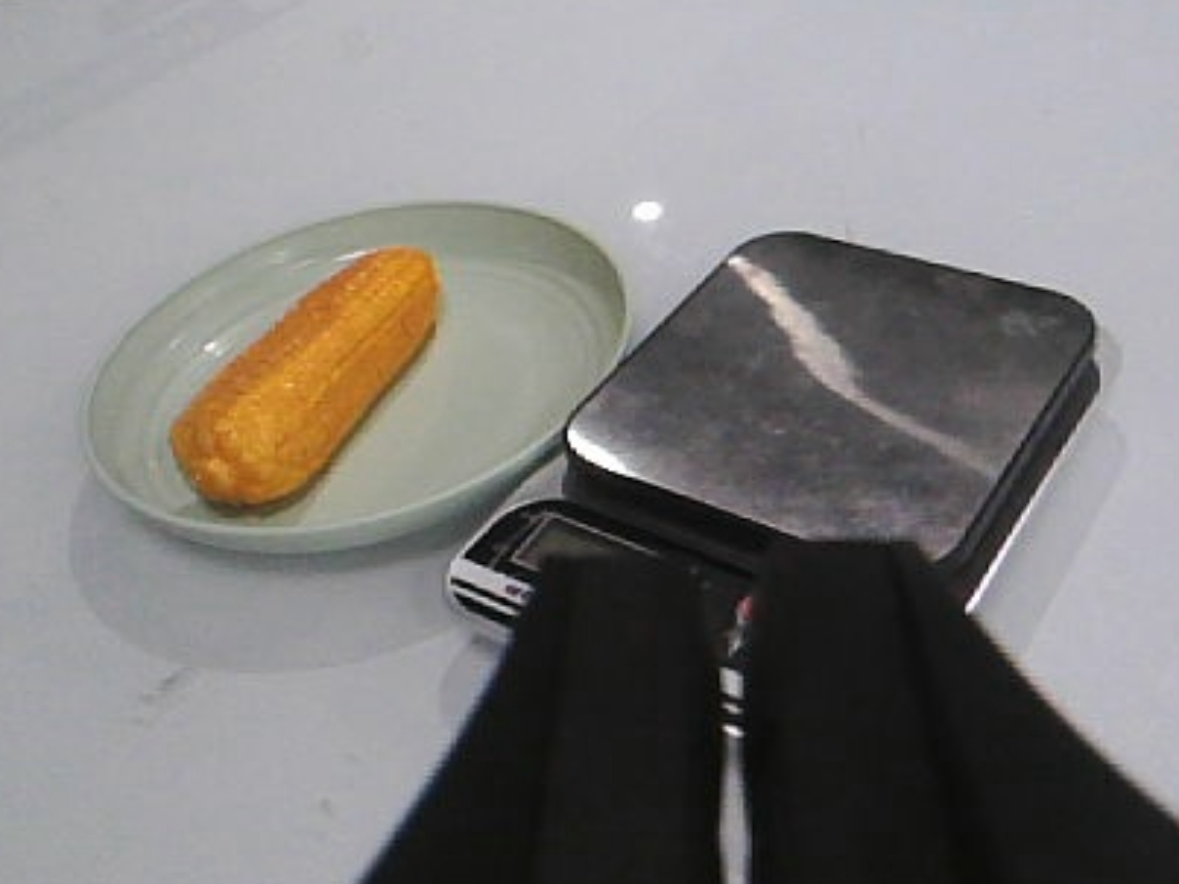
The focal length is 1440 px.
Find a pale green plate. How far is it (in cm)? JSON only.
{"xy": [533, 308], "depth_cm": 56.4}
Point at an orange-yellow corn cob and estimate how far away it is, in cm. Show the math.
Location: (279, 411)
Edges: (271, 331), (357, 418)
Span in pixels = sqrt((357 - 271)^2 + (418 - 331)^2) = 122 px
Actual span: about 4.3 cm
Distance from the camera = focal length * actual span / span in pixels = 1440 * 4.3 / 122 = 50.8 cm
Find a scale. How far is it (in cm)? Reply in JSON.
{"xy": [832, 393], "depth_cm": 45.3}
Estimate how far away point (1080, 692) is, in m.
0.393
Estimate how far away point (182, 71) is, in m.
0.824
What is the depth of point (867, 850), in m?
0.078
